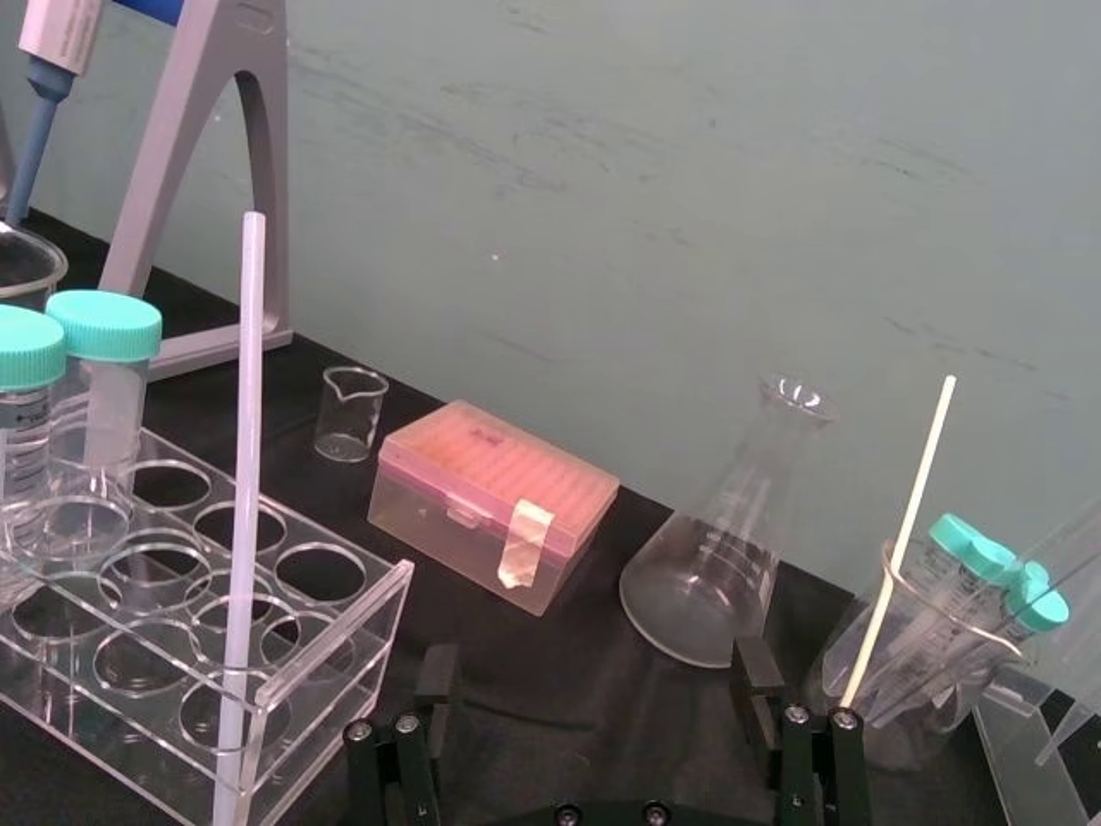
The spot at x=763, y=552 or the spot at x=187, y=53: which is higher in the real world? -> The spot at x=187, y=53.
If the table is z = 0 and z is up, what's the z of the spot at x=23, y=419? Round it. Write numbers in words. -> Ten centimetres.
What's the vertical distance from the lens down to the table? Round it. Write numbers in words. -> Twenty-four centimetres.
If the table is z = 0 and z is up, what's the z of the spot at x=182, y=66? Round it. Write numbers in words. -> Nineteen centimetres.
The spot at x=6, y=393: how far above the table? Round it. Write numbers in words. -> Twelve centimetres.
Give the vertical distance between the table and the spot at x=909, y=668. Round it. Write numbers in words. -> Six centimetres.
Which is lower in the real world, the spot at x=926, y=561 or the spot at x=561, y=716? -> The spot at x=561, y=716.
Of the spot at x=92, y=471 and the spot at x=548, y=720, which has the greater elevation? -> The spot at x=92, y=471.
